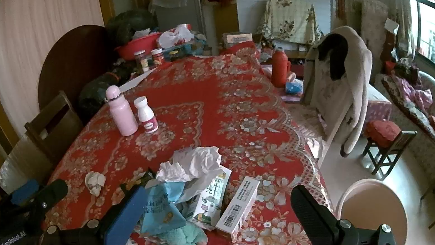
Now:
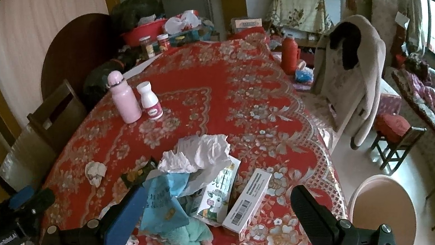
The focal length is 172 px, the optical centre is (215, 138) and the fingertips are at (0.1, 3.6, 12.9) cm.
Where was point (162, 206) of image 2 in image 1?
[161, 211]
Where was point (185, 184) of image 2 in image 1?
[181, 192]
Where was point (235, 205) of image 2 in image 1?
[227, 209]
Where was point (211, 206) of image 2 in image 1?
[205, 210]
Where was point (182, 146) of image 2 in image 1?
[177, 158]
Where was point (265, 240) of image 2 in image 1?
[256, 241]
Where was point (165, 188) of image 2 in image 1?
[163, 195]
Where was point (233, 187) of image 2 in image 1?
[225, 194]
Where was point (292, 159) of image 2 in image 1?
[280, 168]
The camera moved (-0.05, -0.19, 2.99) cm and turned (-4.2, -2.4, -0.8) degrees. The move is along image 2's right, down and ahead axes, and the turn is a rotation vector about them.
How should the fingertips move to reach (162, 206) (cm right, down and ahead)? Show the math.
In image 1: (161, 211)
Lens distortion: too large to triangulate
Depth by eye ≈ 21.5 cm
Right of the camera ≈ -7.3 cm
Down from the camera ≈ 9.4 cm
From the fingertips = (right, down, depth) - fingertips = (-7.3, 9.4, 21.5) - (0.1, 3.6, 12.9) = (-7.4, 5.8, 8.6) cm
Is that point where the fingertips would close? no
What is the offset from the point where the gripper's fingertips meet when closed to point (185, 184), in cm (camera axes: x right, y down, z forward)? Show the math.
In image 1: (181, 192)
Lens distortion: small
Corrected for the turn = (181, 192) rotated by (4.2, 2.4, 0.8) degrees = (188, 178)
Disparity in y = 178 - 184 = -6 px, too small to triangulate
Depth by eye ≈ 25.4 cm
Right of the camera ≈ -4.7 cm
Down from the camera ≈ 7.1 cm
From the fingertips = (right, down, depth) - fingertips = (-4.7, 7.1, 25.4) - (0.1, 3.6, 12.9) = (-4.8, 3.5, 12.5) cm
Is that point where the fingertips would close? no
